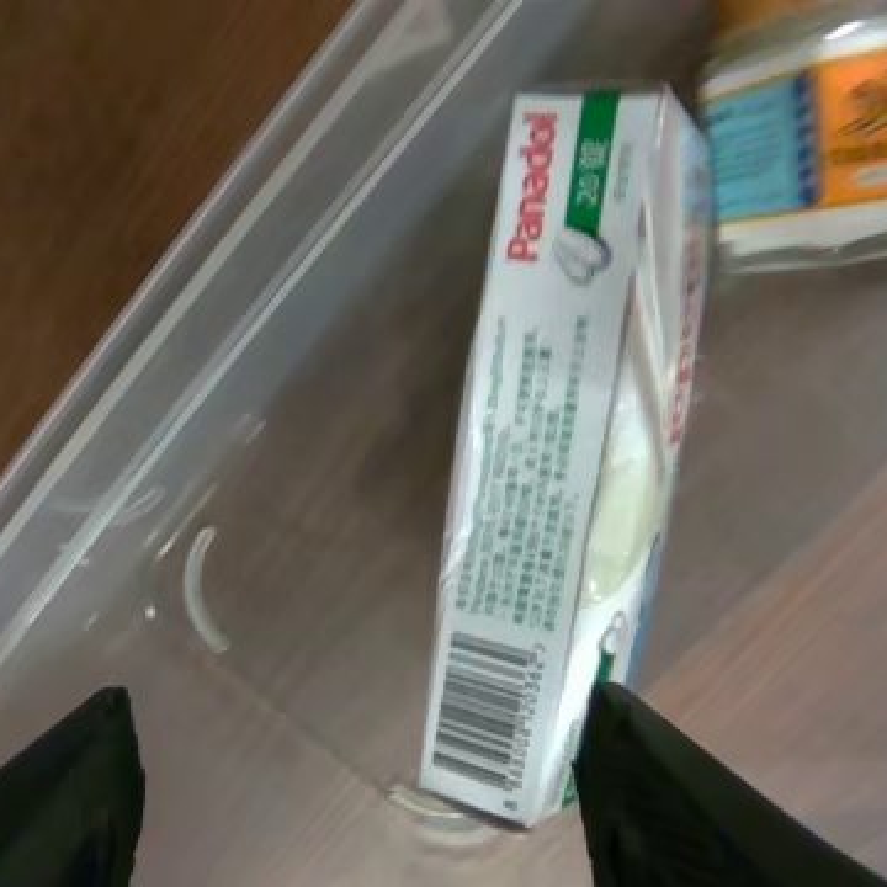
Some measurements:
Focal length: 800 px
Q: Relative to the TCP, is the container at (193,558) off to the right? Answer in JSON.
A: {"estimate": false}
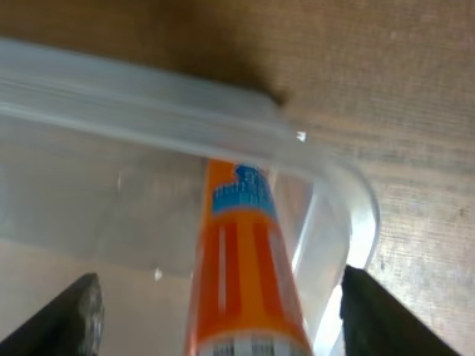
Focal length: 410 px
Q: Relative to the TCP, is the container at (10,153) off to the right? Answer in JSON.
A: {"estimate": false}
